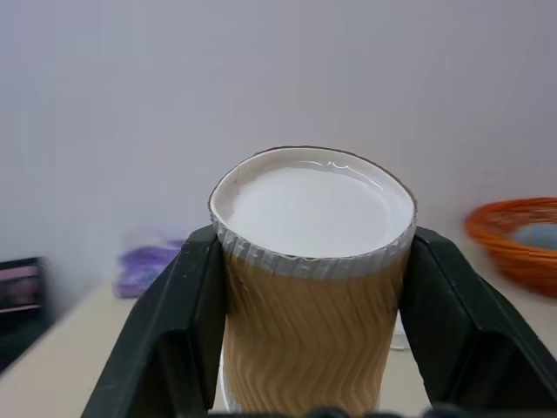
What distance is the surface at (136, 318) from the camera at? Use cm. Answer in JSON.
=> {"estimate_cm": 6.3}
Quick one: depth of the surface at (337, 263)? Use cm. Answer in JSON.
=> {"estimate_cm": 6.8}
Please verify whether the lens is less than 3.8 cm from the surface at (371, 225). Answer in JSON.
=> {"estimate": false}
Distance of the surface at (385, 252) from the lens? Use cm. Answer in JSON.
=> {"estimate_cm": 7.2}
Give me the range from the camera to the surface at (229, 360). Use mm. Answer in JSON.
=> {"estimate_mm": 91}
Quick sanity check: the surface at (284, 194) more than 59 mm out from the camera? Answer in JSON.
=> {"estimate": true}
